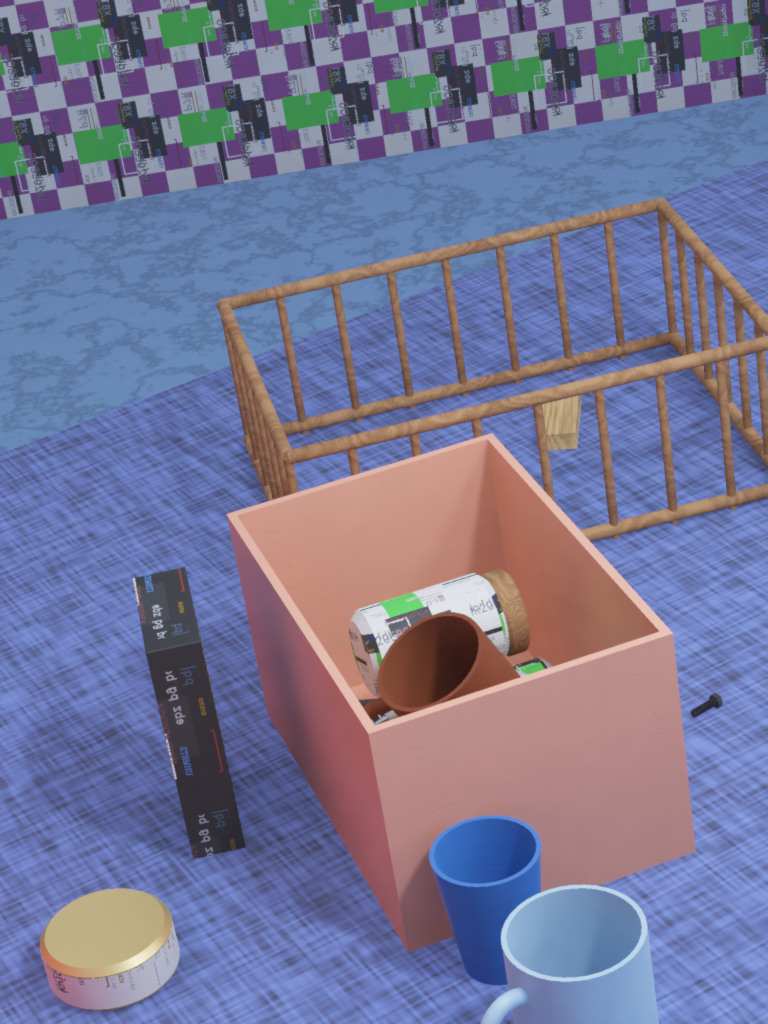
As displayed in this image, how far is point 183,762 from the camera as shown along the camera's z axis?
1665 mm

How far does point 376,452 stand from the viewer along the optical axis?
215.5 cm

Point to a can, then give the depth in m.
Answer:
(109,949), 1.580 m

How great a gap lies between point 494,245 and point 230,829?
2.179 ft

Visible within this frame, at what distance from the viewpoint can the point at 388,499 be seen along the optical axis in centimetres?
178.9

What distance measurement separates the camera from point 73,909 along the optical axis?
1.620 meters

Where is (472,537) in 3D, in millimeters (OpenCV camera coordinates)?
(64, 18, 1827)

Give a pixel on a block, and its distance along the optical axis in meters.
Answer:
(562, 423), 2.118 meters

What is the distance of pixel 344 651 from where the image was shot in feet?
6.014

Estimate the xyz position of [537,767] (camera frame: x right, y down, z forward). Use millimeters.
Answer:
(95, 158, 1560)

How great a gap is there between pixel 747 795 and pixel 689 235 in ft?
1.957

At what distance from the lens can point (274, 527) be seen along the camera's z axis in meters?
1.767

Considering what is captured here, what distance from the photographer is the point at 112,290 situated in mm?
4364

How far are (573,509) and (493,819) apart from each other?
1.691ft

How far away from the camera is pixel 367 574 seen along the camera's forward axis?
181.0 centimetres

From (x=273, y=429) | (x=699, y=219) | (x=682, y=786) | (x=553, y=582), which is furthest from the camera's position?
(x=699, y=219)

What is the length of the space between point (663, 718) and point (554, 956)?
180mm

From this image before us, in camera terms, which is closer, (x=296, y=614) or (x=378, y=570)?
(x=296, y=614)

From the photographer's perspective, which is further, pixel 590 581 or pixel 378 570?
pixel 378 570
